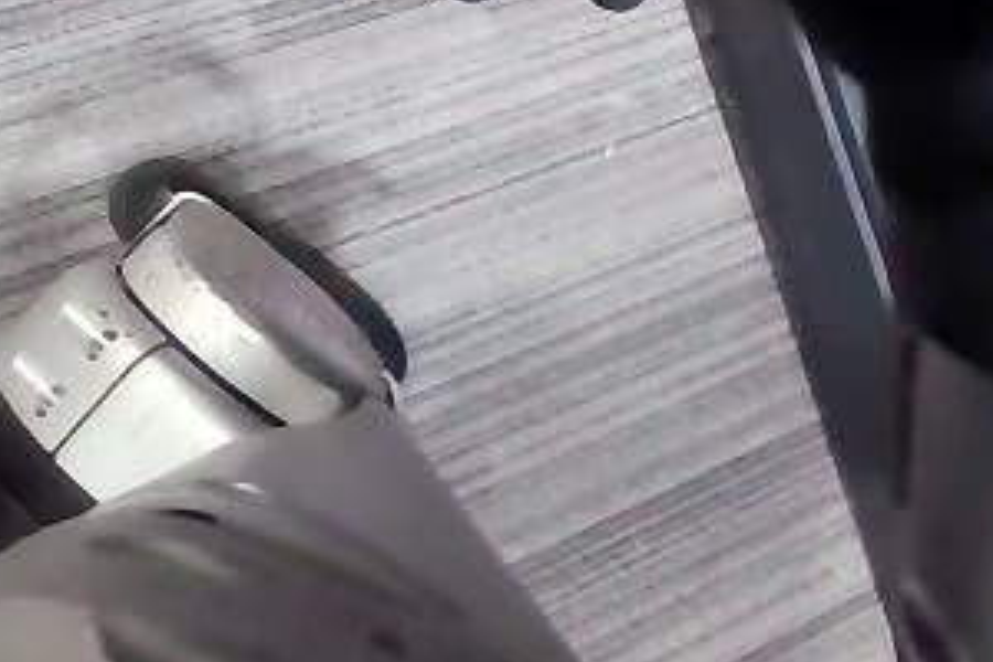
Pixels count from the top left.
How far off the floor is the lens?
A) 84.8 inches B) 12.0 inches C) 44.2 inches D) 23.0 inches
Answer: D) 23.0 inches
